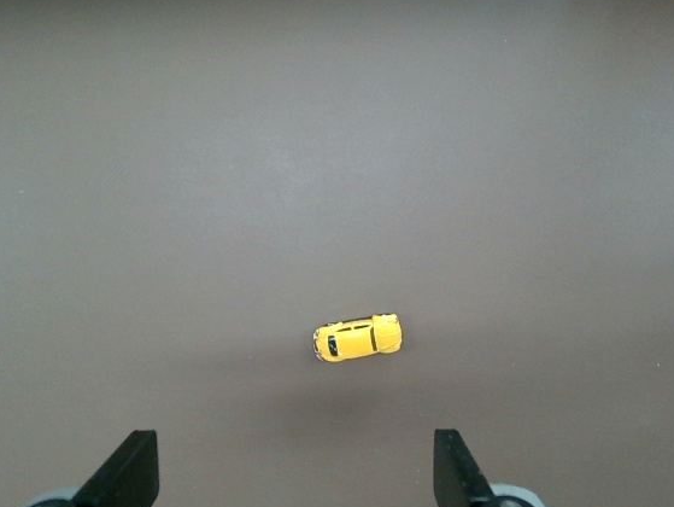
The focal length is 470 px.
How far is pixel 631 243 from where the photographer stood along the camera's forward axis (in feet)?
1.986

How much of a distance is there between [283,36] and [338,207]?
22.0cm

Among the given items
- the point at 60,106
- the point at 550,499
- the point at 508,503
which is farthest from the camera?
the point at 550,499

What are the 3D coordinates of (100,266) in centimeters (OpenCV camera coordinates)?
(-29.7, 1.6, 57.9)

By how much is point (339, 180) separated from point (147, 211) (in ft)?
0.797

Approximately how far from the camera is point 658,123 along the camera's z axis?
0.601 m

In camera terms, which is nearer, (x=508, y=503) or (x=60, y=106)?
(x=508, y=503)

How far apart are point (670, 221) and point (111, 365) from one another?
0.740 metres

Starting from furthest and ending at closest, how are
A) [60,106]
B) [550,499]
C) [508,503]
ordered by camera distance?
[550,499] > [60,106] > [508,503]

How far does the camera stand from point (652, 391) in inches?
24.15

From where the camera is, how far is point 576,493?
2.011 feet

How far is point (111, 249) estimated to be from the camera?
57.8 centimetres

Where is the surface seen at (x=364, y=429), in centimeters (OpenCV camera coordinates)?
(3.5, 22.7, 60.1)

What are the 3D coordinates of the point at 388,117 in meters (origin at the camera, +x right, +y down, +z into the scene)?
(0.064, -0.169, 0.587)

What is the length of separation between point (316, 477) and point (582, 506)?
13.94 inches

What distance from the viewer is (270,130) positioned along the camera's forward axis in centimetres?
58.1

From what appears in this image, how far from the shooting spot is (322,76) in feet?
1.907

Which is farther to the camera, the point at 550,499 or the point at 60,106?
the point at 550,499

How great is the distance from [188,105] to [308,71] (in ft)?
0.505

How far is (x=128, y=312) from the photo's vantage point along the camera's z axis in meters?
0.582

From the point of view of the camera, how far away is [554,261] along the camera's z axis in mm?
602

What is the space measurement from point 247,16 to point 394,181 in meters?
0.273

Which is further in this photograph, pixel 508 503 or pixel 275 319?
pixel 275 319
